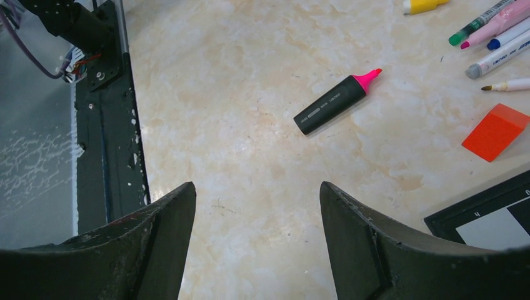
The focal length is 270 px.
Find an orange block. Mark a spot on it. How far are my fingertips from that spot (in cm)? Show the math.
Where the fingertips would meet: at (257, 189), depth ≈ 14.9 cm
Orange block: at (505, 122), depth ≈ 20.4 cm
Forward = object depth - fingertip depth = 20.4 - 14.9 = 5.5 cm
Right of the fingertips ≈ 18.7 cm
Down from the fingertips ≈ -4.3 cm
Total distance = √(forward² + right² + down²) = √(5.5² + 18.7² + (-4.3)²) = 20.0 cm
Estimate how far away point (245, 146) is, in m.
0.312
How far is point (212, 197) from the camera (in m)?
0.308
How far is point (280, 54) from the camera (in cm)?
33.3
